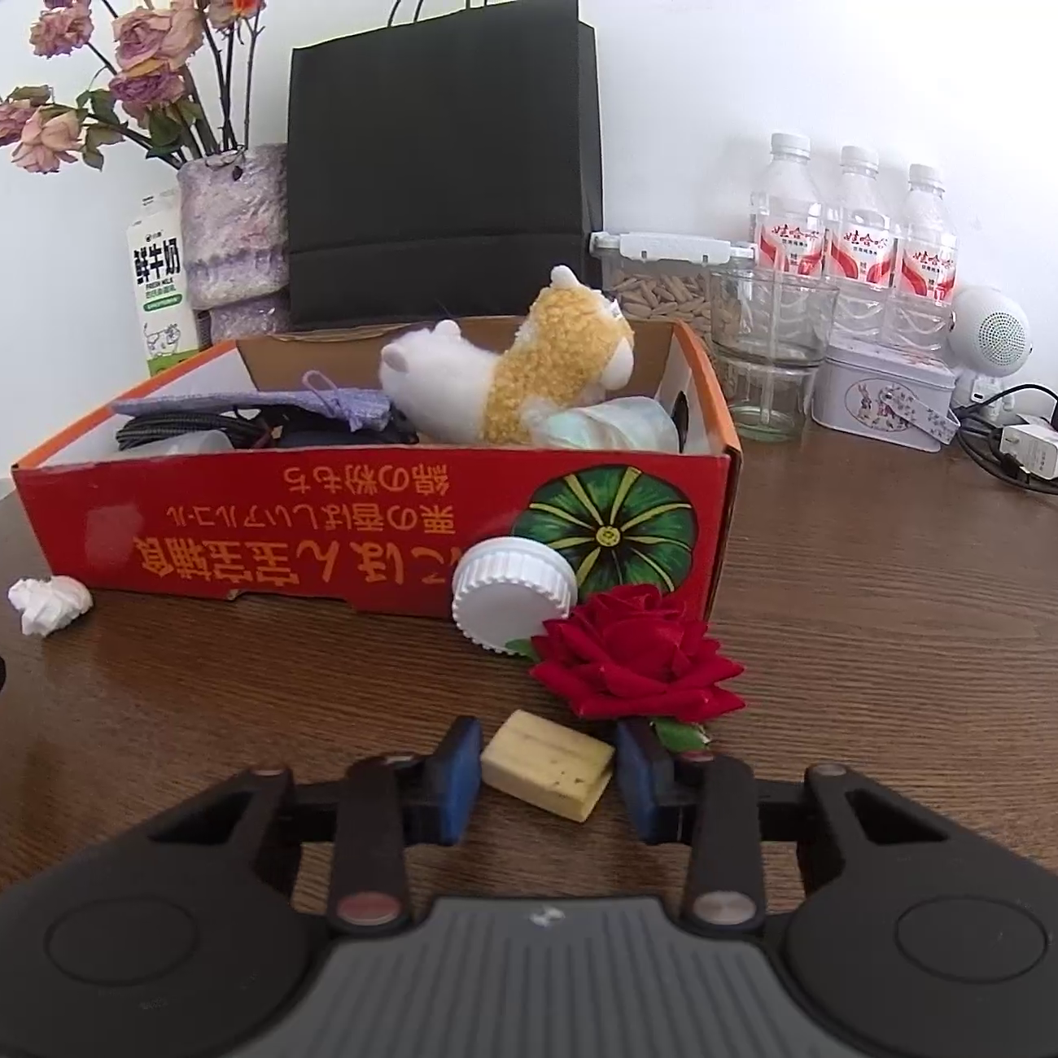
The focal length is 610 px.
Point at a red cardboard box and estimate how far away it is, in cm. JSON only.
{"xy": [302, 537], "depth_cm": 20.6}
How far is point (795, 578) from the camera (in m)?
0.24
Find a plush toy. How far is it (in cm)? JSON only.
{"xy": [523, 373], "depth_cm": 28.3}
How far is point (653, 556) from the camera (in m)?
0.19
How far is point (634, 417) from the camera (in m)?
0.24
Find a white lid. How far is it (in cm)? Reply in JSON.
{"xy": [510, 588], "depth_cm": 18.3}
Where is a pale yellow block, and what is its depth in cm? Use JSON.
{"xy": [547, 760], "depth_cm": 14.2}
